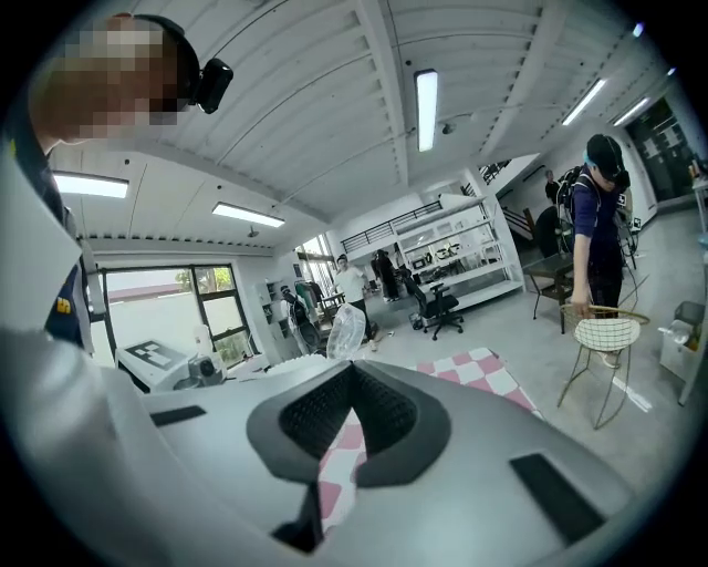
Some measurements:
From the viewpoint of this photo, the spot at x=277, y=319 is 3.44 m away.
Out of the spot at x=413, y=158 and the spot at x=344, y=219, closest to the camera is the spot at x=413, y=158.
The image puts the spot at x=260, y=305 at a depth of 3.17 m.
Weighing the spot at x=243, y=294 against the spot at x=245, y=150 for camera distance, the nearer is the spot at x=245, y=150.
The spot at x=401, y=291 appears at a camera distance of 5.38 m.
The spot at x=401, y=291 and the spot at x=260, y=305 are 4.13 m apart.
